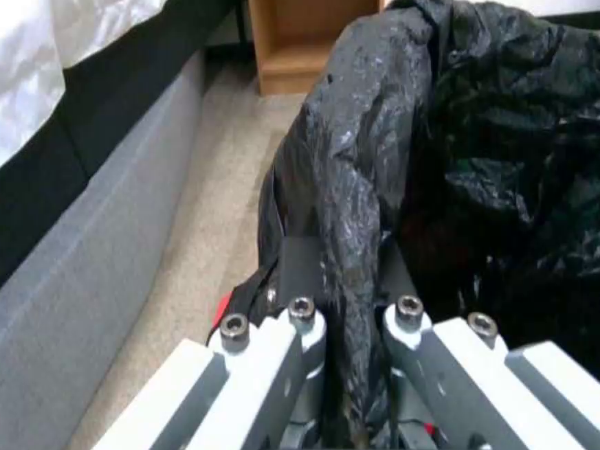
Tell me the distance from the camera to the crinkled black bag at <454, 121>.
Answer: 0.17 m
depth from camera for the spot at pixel <235, 209>
Answer: 0.75 m
farther from camera: the spot at pixel <196, 104> or the spot at pixel <238, 63>?
Answer: the spot at pixel <238, 63>
Which one's nearer, the spot at pixel <546, 94> or the spot at pixel <58, 338>?
Answer: the spot at pixel <546, 94>
camera to the spot at pixel <166, 12> distance pls
Answer: 0.70 m
Give the 3D distance separating the crinkled black bag at <454, 121> and the spot at pixel <58, 338>.
Answer: 0.48 m
How far do you reckon the spot at pixel <235, 209> is from the spot at pixel <308, 152>?
Answer: 0.64 m
